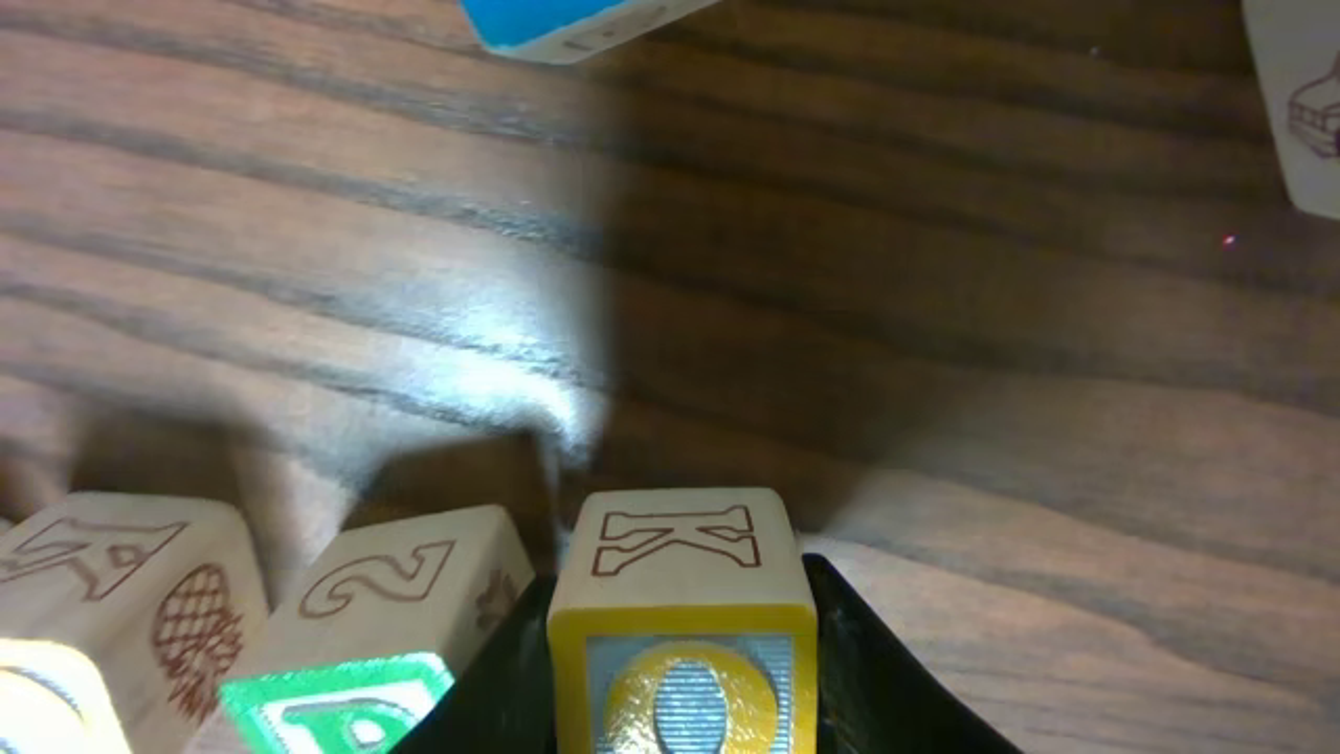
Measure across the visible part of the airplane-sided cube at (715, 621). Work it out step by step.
Physical size ≈ 3.0 cm
Opposite edges: (549, 621), (815, 621)
Apparent size = 815 − 549 = 266 px
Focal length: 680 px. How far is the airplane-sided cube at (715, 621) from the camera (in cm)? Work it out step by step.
Depth = focal length × physical size / apparent size = 680 × 3.0 / 266 = 7.7 cm
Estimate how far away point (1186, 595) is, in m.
0.104
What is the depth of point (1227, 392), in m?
0.091
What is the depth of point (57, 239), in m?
0.092
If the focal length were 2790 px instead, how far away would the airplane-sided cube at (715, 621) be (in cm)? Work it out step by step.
Depth = focal length × physical size / apparent size = 2790 × 3.0 / 266 = 31.5 cm
